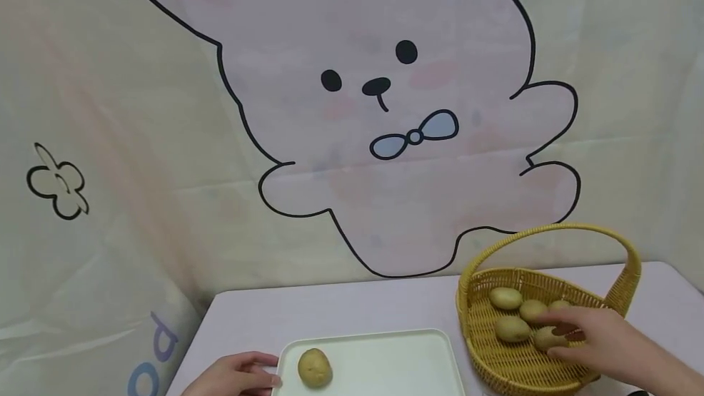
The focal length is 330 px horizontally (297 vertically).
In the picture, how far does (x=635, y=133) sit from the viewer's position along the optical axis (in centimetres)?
55.3

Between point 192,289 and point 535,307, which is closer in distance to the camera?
point 535,307

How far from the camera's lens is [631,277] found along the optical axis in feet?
1.427

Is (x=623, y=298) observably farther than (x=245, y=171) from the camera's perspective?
No

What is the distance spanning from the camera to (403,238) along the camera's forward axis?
69.3 centimetres

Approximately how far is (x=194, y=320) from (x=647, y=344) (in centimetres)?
79.5

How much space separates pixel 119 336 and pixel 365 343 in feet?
1.285

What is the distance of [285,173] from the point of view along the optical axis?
0.638 metres

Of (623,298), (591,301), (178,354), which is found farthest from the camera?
(178,354)

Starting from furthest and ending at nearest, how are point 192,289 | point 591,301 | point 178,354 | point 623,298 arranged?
point 192,289 > point 178,354 > point 591,301 > point 623,298

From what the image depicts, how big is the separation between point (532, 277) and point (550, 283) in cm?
3.2

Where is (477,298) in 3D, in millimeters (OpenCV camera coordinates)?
(247, 220, 624)

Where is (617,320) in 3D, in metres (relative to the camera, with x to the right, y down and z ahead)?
(0.320, 0.163, 0.365)

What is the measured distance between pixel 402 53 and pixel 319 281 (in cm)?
53.8

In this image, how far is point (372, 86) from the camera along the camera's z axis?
1.827 ft

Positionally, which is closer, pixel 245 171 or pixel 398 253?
pixel 245 171

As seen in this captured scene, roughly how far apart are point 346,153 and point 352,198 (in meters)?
0.100

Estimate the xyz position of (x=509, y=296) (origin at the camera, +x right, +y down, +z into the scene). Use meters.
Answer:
(0.300, 0.207, 0.595)

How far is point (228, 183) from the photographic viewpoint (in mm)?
656

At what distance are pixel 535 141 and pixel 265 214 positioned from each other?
0.538 meters

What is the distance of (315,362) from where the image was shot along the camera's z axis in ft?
1.749

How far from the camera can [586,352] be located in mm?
372

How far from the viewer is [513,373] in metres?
0.489
